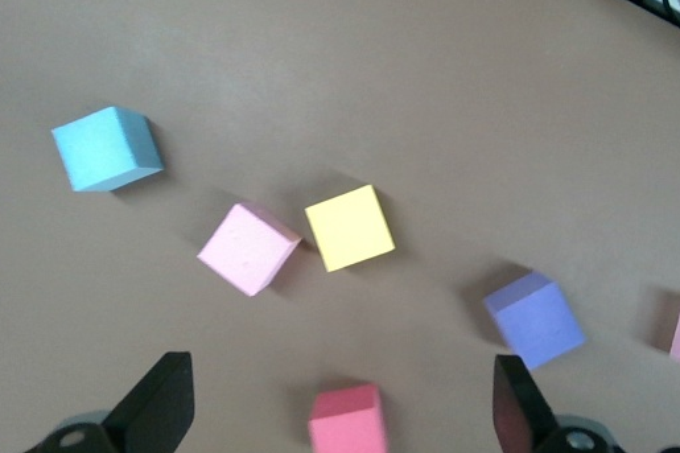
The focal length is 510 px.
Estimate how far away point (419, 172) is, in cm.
51.1
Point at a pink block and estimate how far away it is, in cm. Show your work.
Position in the image: (248, 247)
Edge pixels: (220, 226), (278, 269)
Size in the image = √((278 - 220)² + (269 - 226)²) = 72 px
Physical size ≈ 6.4 cm
Distance from the camera = focal length · physical size / size in the image = 510 · 6.4 / 72 = 45.3 cm
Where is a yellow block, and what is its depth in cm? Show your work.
Position in the image: (349, 225)
Edge pixels: (315, 240), (384, 216)
Size in the image = √((384 - 315)² + (240 - 216)²) = 73 px
Physical size ≈ 6.4 cm
Distance from the camera = focal length · physical size / size in the image = 510 · 6.4 / 73 = 44.7 cm
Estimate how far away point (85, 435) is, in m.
0.106
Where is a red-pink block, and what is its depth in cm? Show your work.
Position in the image: (346, 419)
Edge pixels: (312, 440), (383, 427)
Size in the image = √((383 - 312)² + (440 - 427)²) = 72 px
Physical size ≈ 6.5 cm
Distance from the camera = focal length · physical size / size in the image = 510 · 6.5 / 72 = 46.0 cm
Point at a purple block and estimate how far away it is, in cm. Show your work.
Position in the image: (534, 317)
Edge pixels: (513, 281), (555, 356)
Size in the image = √((555 - 513)² + (356 - 281)²) = 86 px
Physical size ≈ 7.7 cm
Distance from the camera = focal length · physical size / size in the image = 510 · 7.7 / 86 = 45.7 cm
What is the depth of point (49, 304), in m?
0.518
